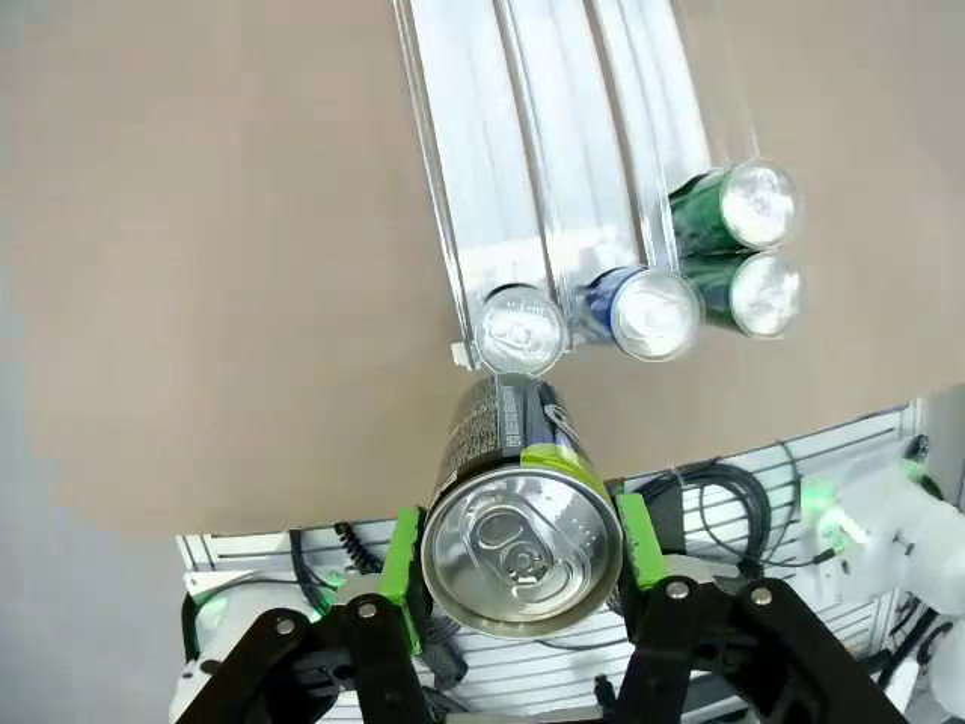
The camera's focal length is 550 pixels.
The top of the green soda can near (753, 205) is 144 mm above the table.
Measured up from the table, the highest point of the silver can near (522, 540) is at 319 mm.
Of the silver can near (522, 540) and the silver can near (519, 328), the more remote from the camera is the silver can near (519, 328).
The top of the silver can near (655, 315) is 143 mm above the table.
